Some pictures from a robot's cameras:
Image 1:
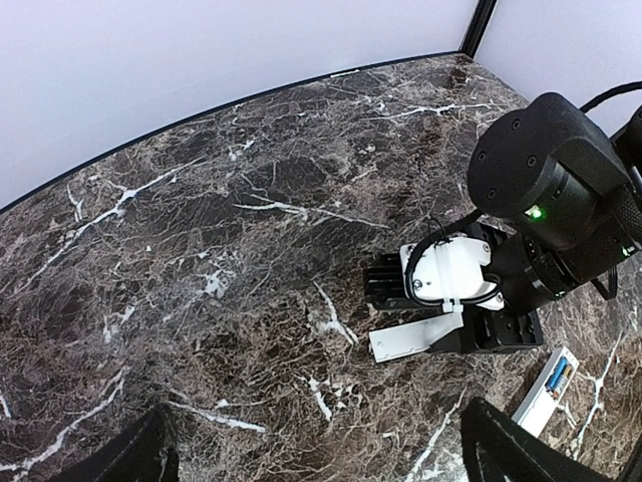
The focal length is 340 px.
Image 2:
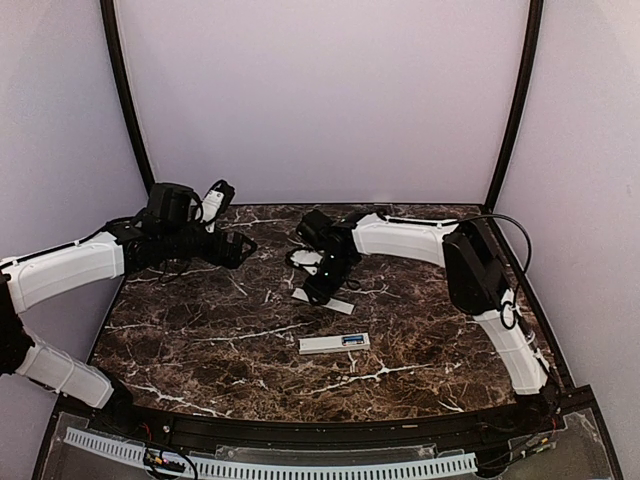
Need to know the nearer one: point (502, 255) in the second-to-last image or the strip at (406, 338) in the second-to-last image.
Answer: point (502, 255) in the second-to-last image
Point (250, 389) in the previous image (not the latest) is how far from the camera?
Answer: 26.9 centimeters
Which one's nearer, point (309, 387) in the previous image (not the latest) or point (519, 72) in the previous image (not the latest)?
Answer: point (309, 387) in the previous image (not the latest)
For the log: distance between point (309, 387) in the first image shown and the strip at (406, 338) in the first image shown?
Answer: 10.0 centimeters
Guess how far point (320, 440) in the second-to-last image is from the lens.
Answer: 25.1 centimeters
